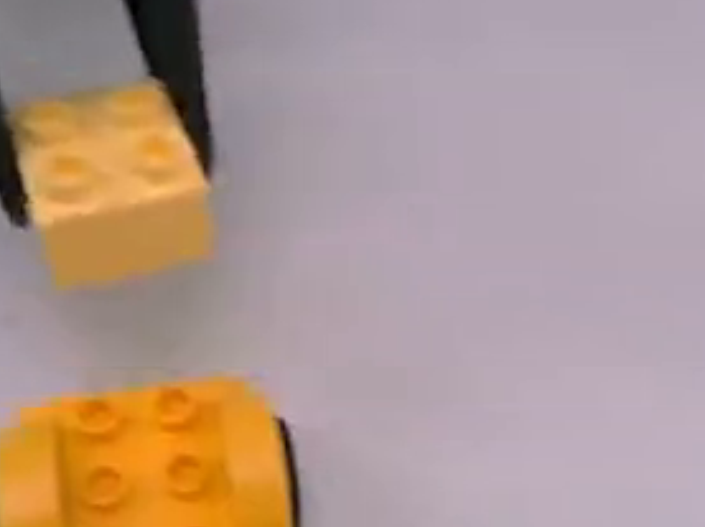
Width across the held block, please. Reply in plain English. Around 3.1 centimeters, I'd say.
